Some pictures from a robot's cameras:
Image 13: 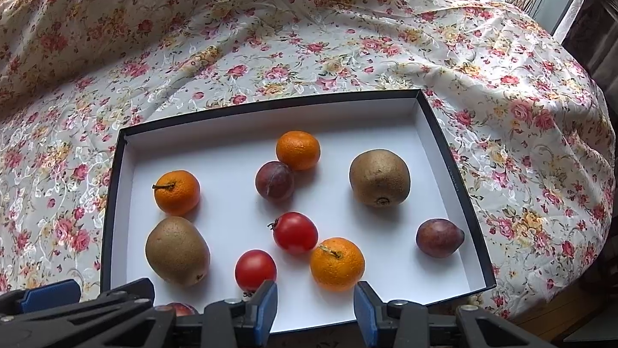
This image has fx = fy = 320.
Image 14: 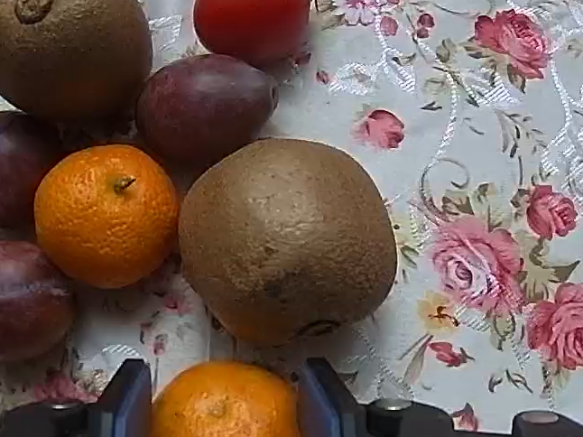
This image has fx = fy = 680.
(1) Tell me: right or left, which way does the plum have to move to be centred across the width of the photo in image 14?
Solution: right
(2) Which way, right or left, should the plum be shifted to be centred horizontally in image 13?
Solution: left
